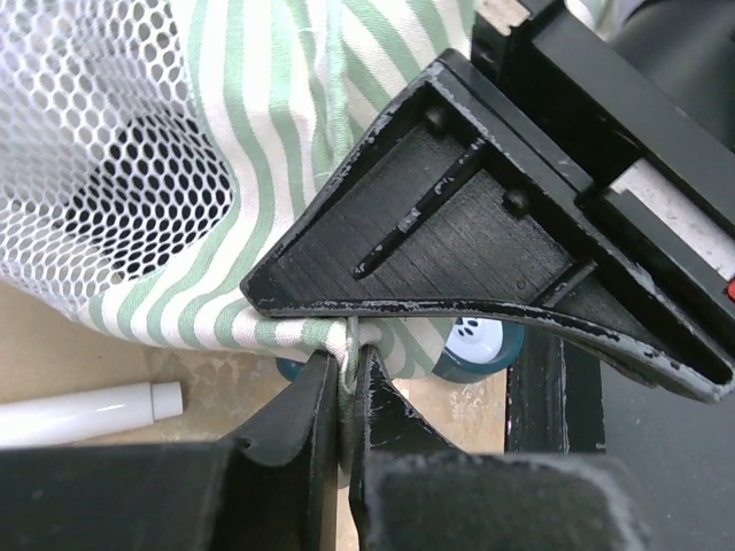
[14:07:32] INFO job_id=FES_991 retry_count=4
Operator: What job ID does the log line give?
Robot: The job ID in the log line is FES_991.
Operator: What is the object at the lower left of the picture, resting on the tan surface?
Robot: A white tube-shaped object
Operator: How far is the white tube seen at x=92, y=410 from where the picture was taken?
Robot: Estimated at 302 millimetres.
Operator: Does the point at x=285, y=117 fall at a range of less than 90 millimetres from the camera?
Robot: nope
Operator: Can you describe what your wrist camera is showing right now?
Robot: Green and white striped fabric with white mesh attached is bunched up in front of me, with its edge pinched between two dark jaws at the bottom. Another worn black gripper reaches in from the right and overlaps the fabric. Behind them is a tan surface with a white cylindrical object and something round in blue and white.
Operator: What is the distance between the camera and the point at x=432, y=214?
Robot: Maybe 119 millimetres.
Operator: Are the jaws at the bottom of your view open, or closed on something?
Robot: Closed on the fabric
